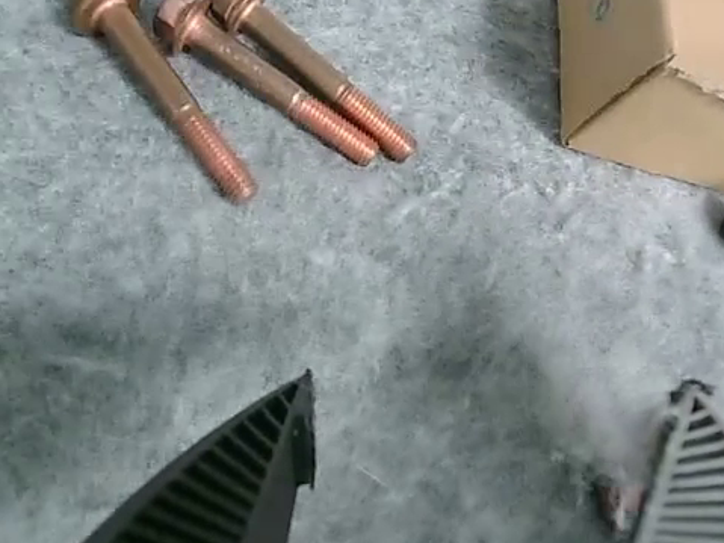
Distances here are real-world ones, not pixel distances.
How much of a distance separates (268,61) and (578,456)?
0.506ft

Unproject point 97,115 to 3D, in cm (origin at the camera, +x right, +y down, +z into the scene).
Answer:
(-7.5, -4.4, 19.5)

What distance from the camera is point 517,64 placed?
252 mm

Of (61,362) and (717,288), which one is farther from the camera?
(717,288)

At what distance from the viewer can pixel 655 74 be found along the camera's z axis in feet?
0.66

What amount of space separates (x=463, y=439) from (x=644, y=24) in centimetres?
13.5

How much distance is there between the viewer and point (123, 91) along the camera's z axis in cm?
20.0

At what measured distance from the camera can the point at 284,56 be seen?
0.695 ft

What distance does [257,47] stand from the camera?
8.53 inches

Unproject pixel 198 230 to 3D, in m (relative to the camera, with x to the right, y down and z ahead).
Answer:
(-0.046, -0.011, 0.192)

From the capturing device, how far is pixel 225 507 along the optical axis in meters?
0.10

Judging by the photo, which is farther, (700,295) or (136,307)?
(700,295)

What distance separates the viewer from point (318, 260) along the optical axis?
0.657 ft

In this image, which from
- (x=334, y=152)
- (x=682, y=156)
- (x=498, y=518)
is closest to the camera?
(x=498, y=518)

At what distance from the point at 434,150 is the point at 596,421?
3.95 inches

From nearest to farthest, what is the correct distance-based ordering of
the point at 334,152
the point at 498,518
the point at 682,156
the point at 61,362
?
the point at 61,362, the point at 498,518, the point at 334,152, the point at 682,156

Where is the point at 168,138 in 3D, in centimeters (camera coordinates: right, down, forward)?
(-5.6, -3.9, 19.9)

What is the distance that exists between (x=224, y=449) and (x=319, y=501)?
0.244 ft

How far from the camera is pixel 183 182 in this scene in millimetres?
196

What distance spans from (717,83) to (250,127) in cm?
19.4

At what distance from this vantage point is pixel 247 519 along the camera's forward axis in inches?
3.79

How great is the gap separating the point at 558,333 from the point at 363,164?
3.23 inches

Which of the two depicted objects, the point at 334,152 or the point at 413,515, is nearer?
the point at 413,515
